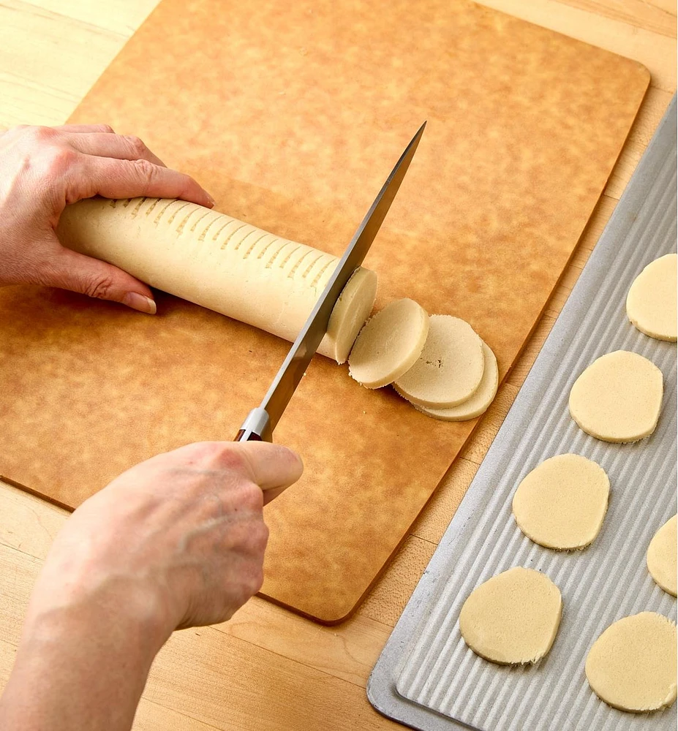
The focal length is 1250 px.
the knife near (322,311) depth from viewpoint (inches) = 27
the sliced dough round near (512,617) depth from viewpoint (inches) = 26
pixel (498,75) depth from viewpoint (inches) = 34
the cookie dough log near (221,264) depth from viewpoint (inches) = 29
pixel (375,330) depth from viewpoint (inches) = 29
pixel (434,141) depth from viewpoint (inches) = 33
